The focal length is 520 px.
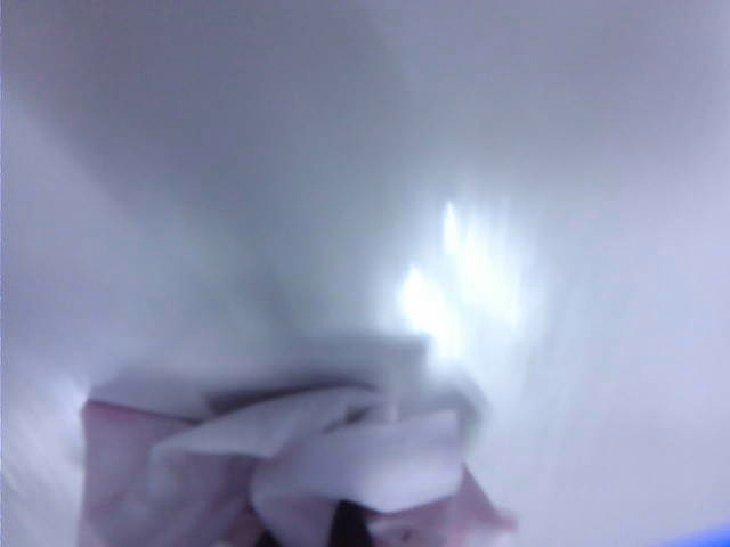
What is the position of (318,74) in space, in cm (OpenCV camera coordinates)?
(-0.7, -2.3, 6.1)

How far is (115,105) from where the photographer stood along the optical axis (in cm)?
6.1

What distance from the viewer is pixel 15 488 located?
0.344 ft

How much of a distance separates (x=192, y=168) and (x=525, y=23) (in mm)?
44

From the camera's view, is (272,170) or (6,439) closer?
(272,170)

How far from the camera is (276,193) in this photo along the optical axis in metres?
0.07

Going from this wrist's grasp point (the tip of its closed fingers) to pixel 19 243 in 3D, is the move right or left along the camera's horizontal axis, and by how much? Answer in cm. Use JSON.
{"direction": "left", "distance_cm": 3.9}

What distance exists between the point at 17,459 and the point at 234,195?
0.07 metres

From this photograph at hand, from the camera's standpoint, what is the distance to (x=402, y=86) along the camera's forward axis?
62 mm

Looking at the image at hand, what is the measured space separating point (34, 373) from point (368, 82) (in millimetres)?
72

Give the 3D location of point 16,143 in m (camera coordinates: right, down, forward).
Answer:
(-0.043, -0.016, 0.062)

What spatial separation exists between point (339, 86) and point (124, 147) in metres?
0.03

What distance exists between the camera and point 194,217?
7.0 cm

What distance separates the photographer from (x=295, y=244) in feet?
0.25

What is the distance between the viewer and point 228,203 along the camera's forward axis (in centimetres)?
7.0

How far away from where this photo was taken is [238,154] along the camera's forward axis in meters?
0.07

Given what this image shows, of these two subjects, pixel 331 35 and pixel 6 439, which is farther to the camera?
pixel 6 439

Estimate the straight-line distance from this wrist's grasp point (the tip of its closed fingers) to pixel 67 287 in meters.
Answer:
0.05

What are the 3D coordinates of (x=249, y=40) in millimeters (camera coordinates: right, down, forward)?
(-14, -26, 58)

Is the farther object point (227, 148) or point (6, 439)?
point (6, 439)

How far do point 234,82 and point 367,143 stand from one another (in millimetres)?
17

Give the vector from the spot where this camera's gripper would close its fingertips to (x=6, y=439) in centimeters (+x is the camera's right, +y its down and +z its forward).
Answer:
(-5.8, -0.8, 0.0)

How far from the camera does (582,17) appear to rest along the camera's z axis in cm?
6.1
